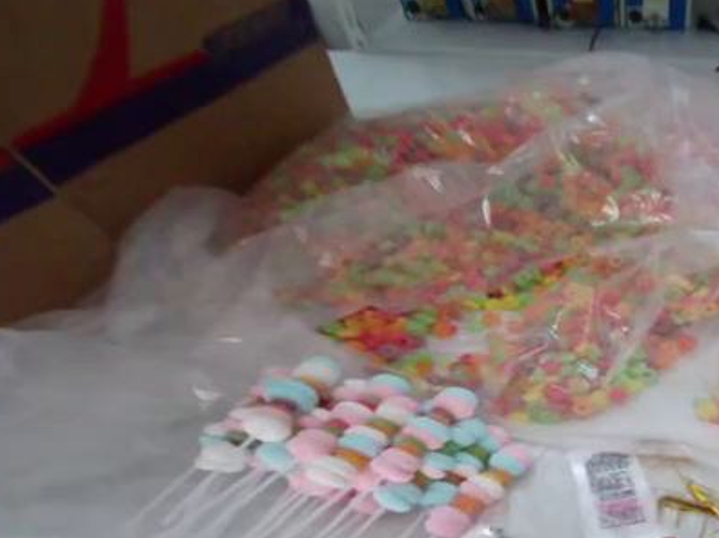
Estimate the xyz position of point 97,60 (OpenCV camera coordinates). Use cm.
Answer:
(-16.8, -19.2, 66.8)

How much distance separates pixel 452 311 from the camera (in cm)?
59.5

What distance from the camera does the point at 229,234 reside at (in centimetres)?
65.5

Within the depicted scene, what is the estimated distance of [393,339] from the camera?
0.558 meters

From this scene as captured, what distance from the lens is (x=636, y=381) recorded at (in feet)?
1.449

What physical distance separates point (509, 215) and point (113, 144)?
12.83 inches

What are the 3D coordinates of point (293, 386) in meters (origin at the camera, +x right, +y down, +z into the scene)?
(-0.049, 0.107, 0.465)

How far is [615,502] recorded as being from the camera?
0.352m

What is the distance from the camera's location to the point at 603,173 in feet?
1.985

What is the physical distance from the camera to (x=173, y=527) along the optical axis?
438 mm

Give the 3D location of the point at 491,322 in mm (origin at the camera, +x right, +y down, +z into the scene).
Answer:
(106, 55, 569)

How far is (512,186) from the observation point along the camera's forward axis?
618 mm

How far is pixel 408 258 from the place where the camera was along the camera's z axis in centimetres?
64.2

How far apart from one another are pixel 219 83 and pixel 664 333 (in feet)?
1.767
